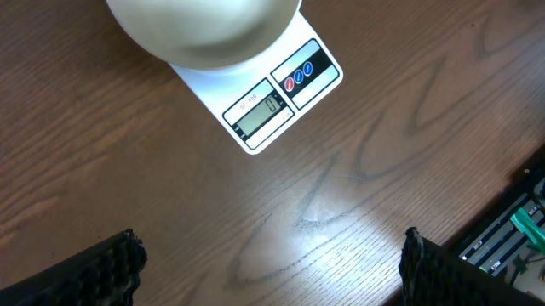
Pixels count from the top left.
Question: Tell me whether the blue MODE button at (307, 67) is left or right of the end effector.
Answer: right

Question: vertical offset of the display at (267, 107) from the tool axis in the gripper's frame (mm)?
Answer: 22 down

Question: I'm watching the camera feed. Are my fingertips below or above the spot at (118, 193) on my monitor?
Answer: Below.

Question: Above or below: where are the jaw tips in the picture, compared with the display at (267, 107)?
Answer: Below.

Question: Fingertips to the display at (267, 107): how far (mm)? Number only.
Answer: 242

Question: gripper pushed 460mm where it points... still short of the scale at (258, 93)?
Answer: No.

